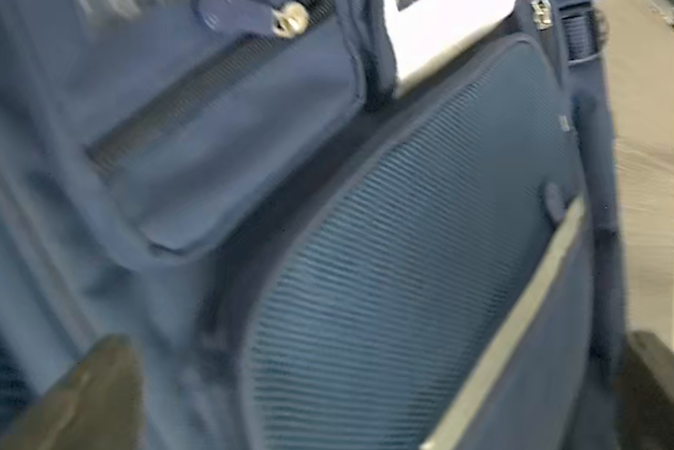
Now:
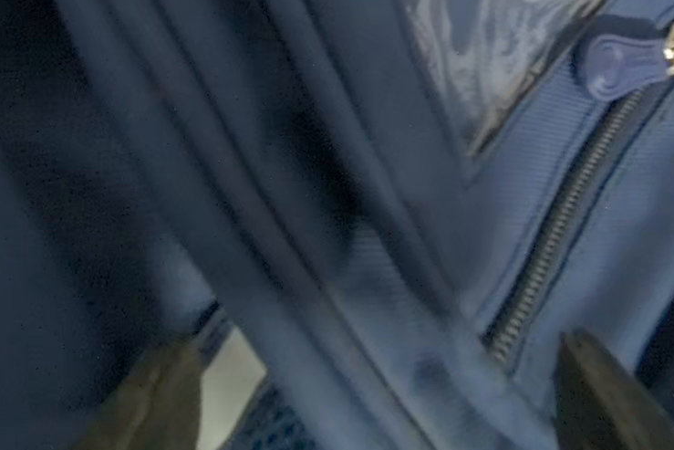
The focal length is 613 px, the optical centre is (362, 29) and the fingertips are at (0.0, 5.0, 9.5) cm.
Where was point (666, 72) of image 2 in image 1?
[273, 31]
